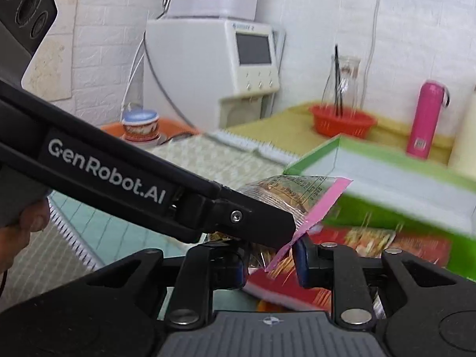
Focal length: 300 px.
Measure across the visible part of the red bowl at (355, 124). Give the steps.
Actual span ≈ 15.6 cm
Opposite edges: (314, 120), (375, 124)
Span in the image = √((375 - 314)² + (124 - 120)²) = 61 px
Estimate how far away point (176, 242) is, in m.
0.301
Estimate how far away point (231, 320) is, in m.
0.056
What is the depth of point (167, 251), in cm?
28.5
